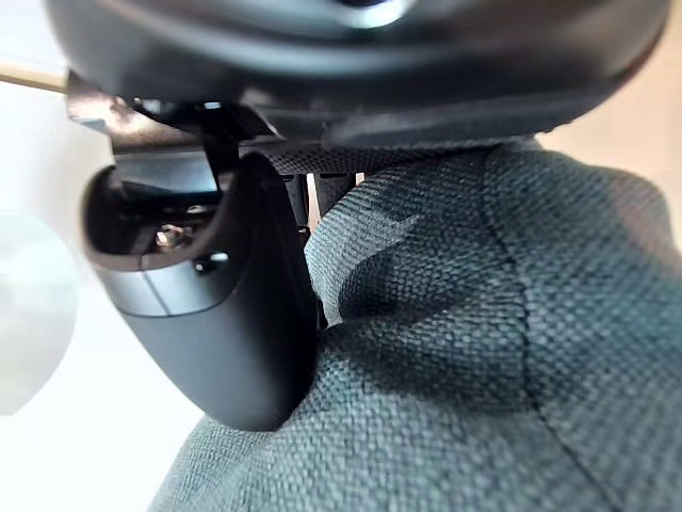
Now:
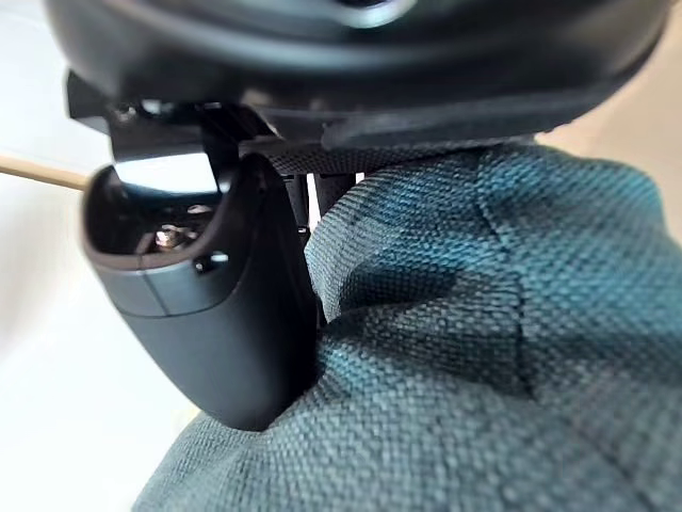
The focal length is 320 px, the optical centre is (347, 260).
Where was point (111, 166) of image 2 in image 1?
on the gripper
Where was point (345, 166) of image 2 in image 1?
on the gripper
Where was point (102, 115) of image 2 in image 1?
on the gripper
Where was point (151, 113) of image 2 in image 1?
on the gripper
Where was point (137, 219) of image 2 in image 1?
on the gripper
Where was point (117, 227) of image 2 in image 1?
on the gripper
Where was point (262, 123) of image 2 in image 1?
on the gripper
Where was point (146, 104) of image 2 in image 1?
on the gripper
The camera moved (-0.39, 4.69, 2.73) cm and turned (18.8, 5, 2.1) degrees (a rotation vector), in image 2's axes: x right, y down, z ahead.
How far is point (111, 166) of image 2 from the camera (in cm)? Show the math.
In image 1: it moves with the camera, so can't triangulate
Estimated depth ~ 5.9 cm
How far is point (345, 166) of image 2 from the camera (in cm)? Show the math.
In image 1: it moves with the camera, so can't triangulate
Estimated depth ~ 8.0 cm
